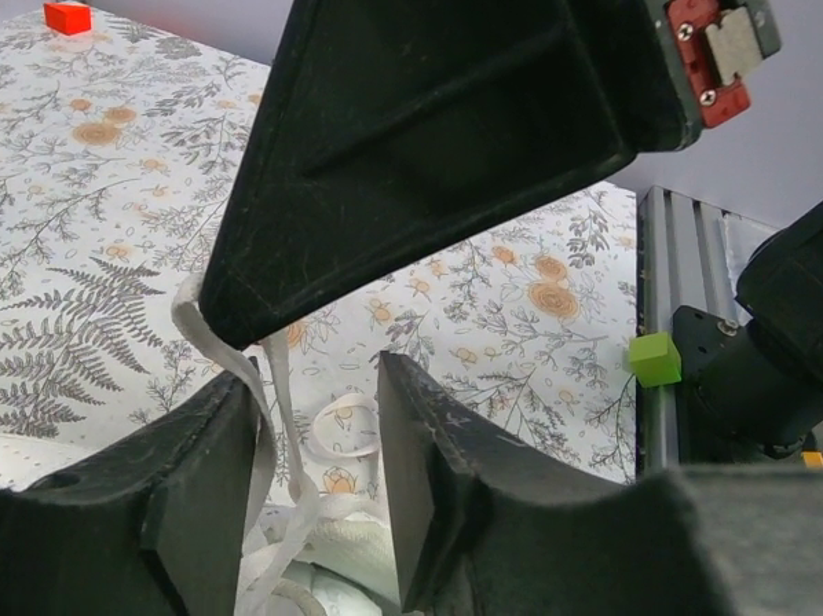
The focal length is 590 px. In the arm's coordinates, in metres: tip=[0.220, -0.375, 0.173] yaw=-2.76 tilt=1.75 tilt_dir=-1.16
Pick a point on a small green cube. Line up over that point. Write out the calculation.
Small green cube: at (655, 362)
Going straight down, the gripper lands at: (316, 366)
Error right in the picture ≈ 0.248 m
Error up in the picture ≈ 0.168 m
Picture right, in the arm's axes = (cos(yaw), sin(yaw)) = (cos(-2.76), sin(-2.76)) = (-0.928, -0.372)
Picture up, in the arm's axes = (-sin(yaw), cos(yaw)) = (0.372, -0.928)
Move = error right * picture right + error up * picture up = 0.248 * (-0.928, -0.372) + 0.168 * (0.372, -0.928) = (-0.168, -0.248) m
Goal = tip + move = (0.220, -0.375) + (-0.168, -0.248) = (0.052, -0.623) m
Length of the move = sqrt((-0.168)^2 + (-0.248)^2) = 0.300 m
Lined up before moving (within 0.02 m)? 0.300 >= 0.02, so no
